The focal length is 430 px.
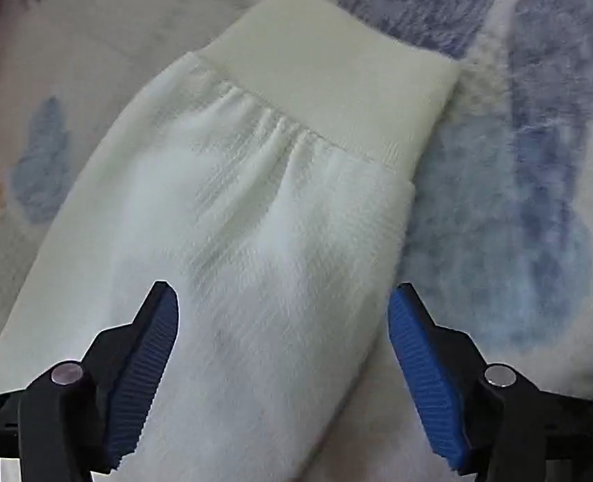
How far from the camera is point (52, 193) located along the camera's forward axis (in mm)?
227

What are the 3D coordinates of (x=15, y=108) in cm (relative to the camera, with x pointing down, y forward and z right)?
(-8.5, 24.0, -19.3)

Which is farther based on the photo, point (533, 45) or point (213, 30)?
point (213, 30)

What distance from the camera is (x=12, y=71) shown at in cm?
24.2

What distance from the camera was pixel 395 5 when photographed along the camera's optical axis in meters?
0.181

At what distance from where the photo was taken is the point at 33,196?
232mm

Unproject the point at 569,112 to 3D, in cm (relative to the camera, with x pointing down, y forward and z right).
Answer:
(-5.2, 15.6, 12.1)

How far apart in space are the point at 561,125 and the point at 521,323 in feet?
0.281

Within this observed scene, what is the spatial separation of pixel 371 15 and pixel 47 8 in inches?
8.99

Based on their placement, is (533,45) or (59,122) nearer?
(533,45)

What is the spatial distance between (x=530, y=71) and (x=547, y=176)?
0.157 ft

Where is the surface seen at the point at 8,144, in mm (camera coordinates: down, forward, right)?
(-60, 241, -196)

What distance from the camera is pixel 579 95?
15.4 centimetres

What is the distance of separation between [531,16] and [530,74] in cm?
3.1

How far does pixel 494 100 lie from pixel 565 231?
0.064m

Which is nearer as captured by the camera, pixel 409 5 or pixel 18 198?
pixel 409 5

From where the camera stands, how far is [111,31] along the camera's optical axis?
8.73 inches

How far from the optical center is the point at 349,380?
0.562ft

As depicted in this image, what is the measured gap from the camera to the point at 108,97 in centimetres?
21.9

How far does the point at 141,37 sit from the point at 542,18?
0.216 m

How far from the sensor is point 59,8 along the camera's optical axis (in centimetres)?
23.4
